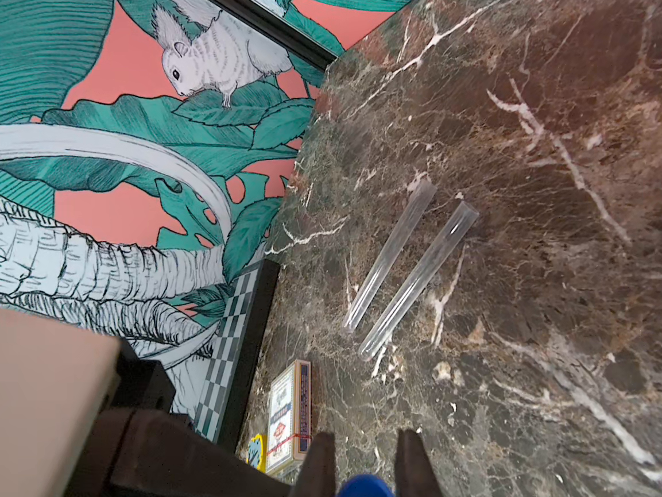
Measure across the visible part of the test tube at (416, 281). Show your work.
Physical size: about 15.0 cm
Edges: (361, 358), (471, 207)
Size in pixels = sqrt((471 - 361)^2 + (358 - 207)^2) = 187 px
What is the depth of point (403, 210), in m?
0.359
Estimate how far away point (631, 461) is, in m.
0.159
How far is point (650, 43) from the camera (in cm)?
21.0
